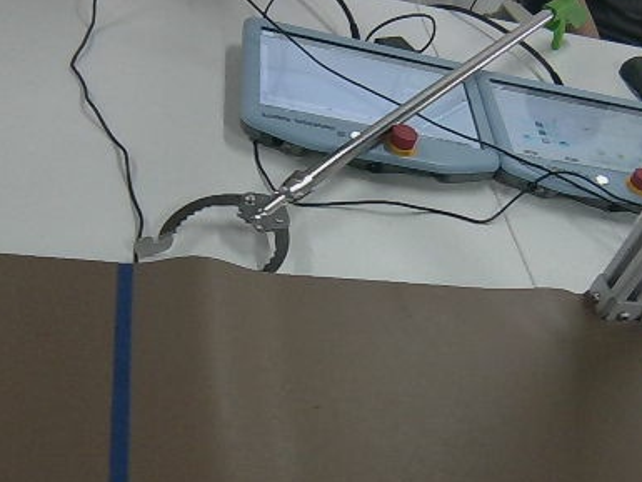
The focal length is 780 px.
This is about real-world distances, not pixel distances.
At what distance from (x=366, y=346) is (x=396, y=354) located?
2.2cm

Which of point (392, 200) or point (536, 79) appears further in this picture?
point (536, 79)

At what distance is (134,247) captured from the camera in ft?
2.29

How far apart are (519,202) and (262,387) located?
500 millimetres

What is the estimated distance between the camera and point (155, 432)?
45.1 centimetres

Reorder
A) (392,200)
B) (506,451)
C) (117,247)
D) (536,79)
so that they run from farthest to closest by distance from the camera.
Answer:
(536,79) > (392,200) > (117,247) > (506,451)

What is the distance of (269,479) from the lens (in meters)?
0.45

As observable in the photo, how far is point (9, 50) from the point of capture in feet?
2.84

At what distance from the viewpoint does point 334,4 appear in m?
1.13

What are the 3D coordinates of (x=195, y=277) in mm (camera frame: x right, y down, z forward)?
(-86, 26, 541)

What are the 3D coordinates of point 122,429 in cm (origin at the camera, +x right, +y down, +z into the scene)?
(-11.4, 10.9, 44.9)

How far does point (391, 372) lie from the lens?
0.52 m

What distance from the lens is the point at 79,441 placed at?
1.436 feet

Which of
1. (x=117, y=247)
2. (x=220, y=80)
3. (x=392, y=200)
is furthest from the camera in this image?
(x=220, y=80)

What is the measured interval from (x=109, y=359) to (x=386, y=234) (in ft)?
1.25

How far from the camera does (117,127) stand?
2.680ft

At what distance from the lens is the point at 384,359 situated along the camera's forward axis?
53.2cm

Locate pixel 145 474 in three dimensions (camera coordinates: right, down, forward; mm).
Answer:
(-97, 130, 432)

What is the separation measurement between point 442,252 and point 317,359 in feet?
1.03

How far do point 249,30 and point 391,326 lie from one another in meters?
0.52

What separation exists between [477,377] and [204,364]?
0.19 metres

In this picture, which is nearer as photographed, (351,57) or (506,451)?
(506,451)

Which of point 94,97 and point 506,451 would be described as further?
point 94,97
